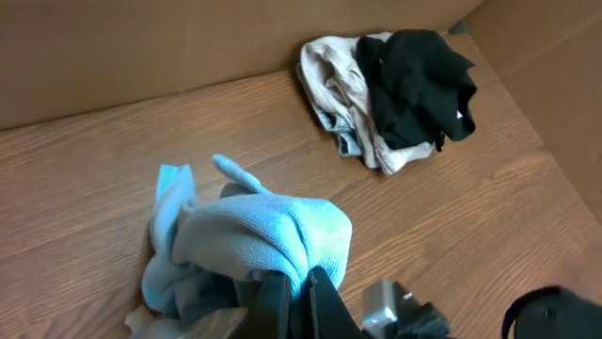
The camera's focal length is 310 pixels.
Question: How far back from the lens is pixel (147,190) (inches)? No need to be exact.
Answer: It's 17 in away.

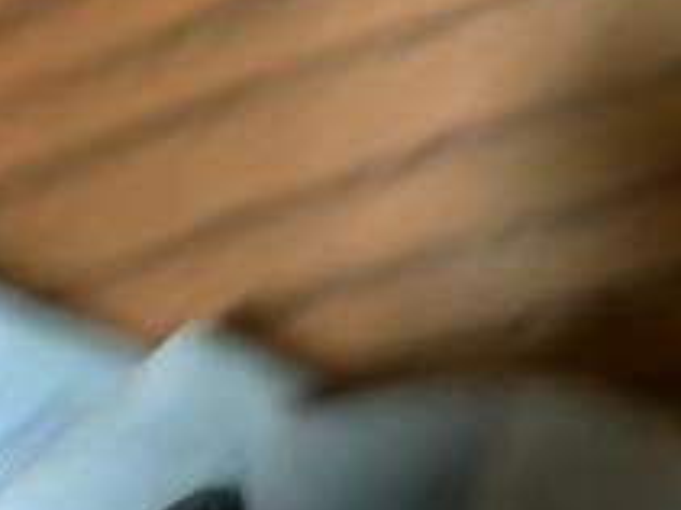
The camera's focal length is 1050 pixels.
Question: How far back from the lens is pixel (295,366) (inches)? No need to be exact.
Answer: It's 4 in away.

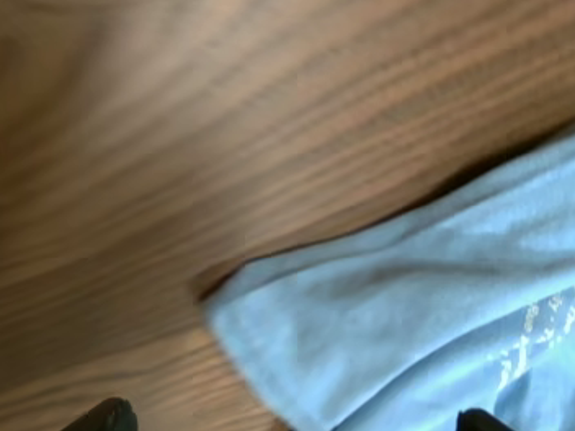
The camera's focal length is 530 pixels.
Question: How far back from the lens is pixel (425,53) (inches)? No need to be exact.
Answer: It's 8 in away.

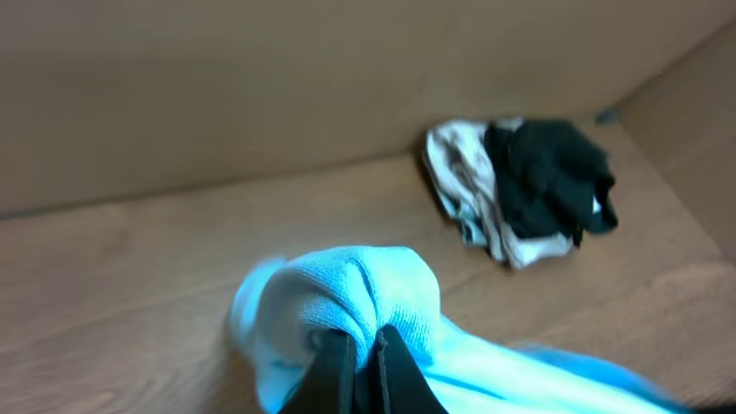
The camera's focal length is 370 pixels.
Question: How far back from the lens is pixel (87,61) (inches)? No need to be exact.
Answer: It's 13 in away.

